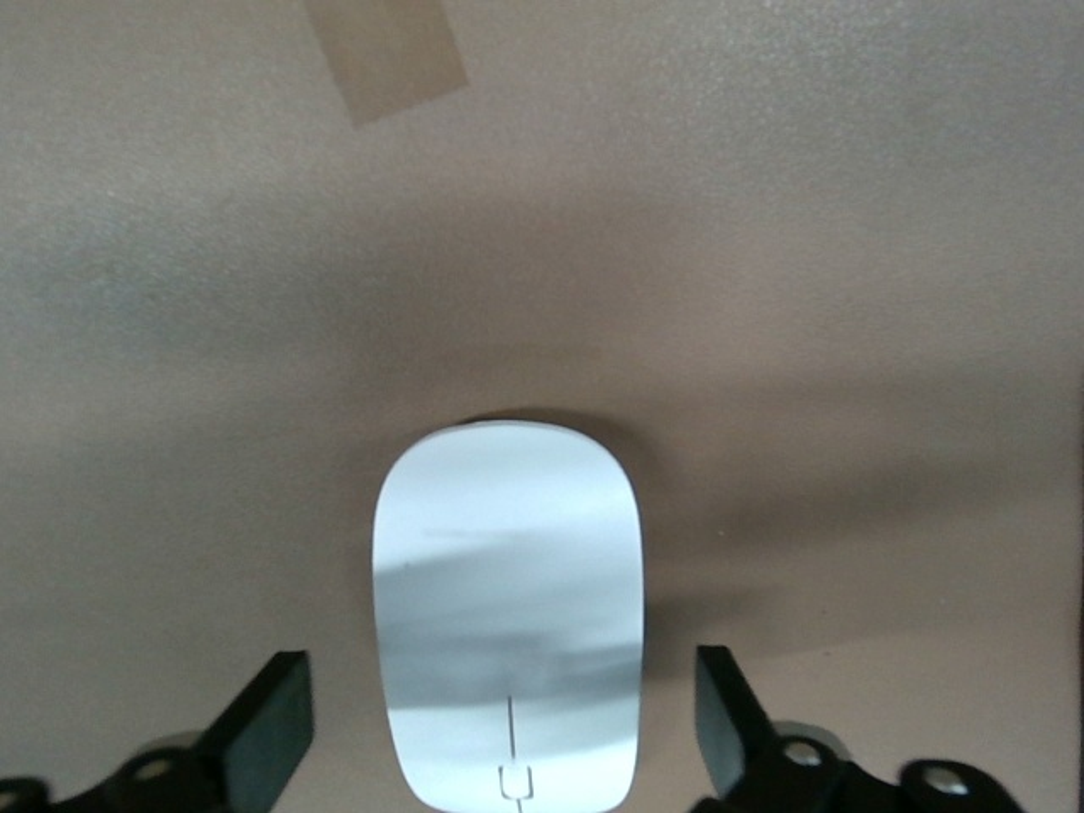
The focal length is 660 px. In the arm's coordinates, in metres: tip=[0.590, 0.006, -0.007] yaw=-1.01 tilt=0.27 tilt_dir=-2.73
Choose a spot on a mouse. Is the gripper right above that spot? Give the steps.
Mouse: at (507, 610)
Where the gripper would land: (506, 662)
Offset right in the image ~ 0.002 m
Offset up in the image ~ 0.024 m
Image right, in the arm's axes = (cos(yaw), sin(yaw)) = (cos(-1.01), sin(-1.01)) = (0.532, -0.847)
Image up, in the arm's axes = (-sin(yaw), cos(yaw)) = (0.847, 0.532)
Move = offset right * image right + offset up * image up = 0.002 * (0.532, -0.847) + 0.024 * (0.847, 0.532) = (0.021, 0.011) m
Goal = tip + move = (0.590, 0.006) + (0.021, 0.011) = (0.611, 0.017) m
Distance to move = sqrt(0.021**2 + 0.011**2) = 0.024 m
Lined up (within 0.02 m)? 0.024 >= 0.02, so no
